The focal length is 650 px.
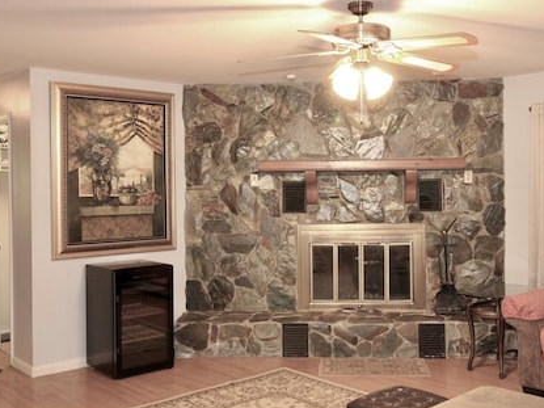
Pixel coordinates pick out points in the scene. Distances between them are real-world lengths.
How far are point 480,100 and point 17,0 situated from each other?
12.7ft

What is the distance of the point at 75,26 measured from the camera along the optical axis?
3820 millimetres

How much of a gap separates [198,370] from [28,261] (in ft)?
5.20

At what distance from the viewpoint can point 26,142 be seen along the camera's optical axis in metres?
5.23

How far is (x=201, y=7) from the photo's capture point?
11.1 ft

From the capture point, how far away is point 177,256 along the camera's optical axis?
6.04m

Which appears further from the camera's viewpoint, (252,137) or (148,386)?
(252,137)

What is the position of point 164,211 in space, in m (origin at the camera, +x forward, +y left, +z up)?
(5.88, 0.96, -0.07)

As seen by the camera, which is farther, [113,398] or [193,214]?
[193,214]

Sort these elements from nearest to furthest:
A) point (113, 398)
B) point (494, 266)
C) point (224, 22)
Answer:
point (224, 22) < point (113, 398) < point (494, 266)

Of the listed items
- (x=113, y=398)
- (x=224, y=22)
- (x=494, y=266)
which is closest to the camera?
(x=224, y=22)

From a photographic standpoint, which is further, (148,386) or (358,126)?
(358,126)

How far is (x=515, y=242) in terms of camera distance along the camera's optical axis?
556 centimetres

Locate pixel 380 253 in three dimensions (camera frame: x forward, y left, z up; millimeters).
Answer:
(5791, -980, -448)

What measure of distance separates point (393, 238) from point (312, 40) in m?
2.28

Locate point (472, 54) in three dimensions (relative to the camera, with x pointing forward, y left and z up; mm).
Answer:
(4581, -1448, 1080)

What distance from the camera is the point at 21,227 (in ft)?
17.5

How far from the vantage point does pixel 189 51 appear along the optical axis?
14.8 feet

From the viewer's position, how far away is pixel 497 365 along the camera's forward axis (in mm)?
5111

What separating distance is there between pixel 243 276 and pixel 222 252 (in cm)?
29

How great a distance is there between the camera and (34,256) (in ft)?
17.0

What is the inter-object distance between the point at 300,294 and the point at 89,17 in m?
3.19

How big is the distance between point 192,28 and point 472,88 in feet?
9.45
